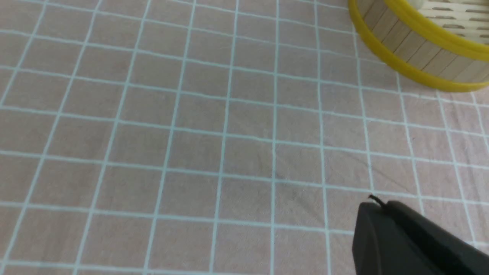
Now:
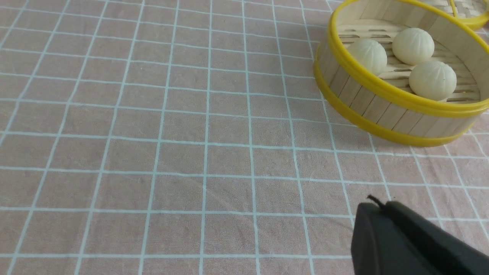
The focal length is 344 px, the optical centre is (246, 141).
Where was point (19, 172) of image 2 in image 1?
[47, 76]
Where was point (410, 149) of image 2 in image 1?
[436, 93]
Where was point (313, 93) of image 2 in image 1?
[344, 25]
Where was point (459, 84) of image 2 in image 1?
out of view
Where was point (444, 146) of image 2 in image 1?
[471, 94]
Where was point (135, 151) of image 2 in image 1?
[160, 67]
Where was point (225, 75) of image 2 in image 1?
out of view
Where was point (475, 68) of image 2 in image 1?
out of view
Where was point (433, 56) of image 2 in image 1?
out of view
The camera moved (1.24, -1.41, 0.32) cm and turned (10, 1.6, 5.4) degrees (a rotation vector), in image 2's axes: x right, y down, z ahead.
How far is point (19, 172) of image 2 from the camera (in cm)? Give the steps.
In image 1: (47, 76)
Lens distortion: small
Without the rotation = (47, 76) rotated by (-10, -1.6, -5.4) degrees = (34, 156)
Parallax in y = 156 - 172 = -16 px
Pixels from centre = 156 - 141 = 15 px
Depth = (focal length · move down - pixels from centre · move ahead) / parallax = (344 · (-1.41) - 15 · 0.32) / (-16) = (-485.04 - 4.8) / (-16) = -489.84 / (-16) = 30.6 cm
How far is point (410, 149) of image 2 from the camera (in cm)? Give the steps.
In image 1: (436, 93)
Lens distortion: small
Without the rotation = (436, 93) rotated by (-10, -1.6, -5.4) degrees = (419, 137)
Parallax in y = 137 - 149 = -12 px
Pixels from centre = 137 - 141 = -4 px
Depth = (focal length · move down - pixels from centre · move ahead) / parallax = (344 · (-1.41) - (-4) · 0.32) / (-12) = (-485.04 - (-1.28)) / (-12) = -483.76 / (-12) = 40.3 cm
